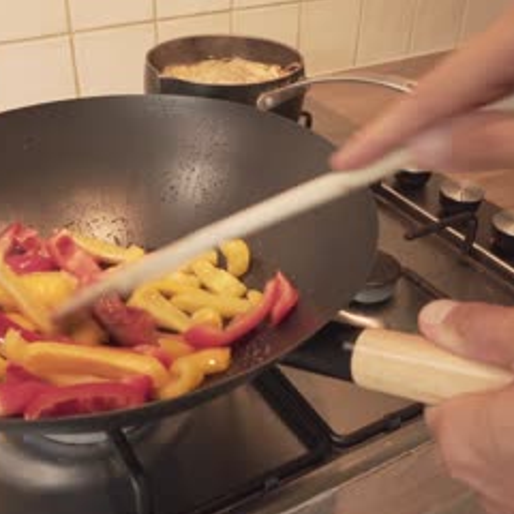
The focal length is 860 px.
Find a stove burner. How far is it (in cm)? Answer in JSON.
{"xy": [63, 455], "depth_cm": 47.2}
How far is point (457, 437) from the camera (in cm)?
37.5
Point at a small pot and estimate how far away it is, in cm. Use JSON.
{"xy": [225, 50], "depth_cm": 74.9}
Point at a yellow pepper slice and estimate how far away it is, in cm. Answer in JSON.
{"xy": [91, 360], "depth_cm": 45.4}
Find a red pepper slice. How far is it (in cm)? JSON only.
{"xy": [84, 399], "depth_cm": 41.9}
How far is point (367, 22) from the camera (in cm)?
94.3
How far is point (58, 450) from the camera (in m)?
0.474
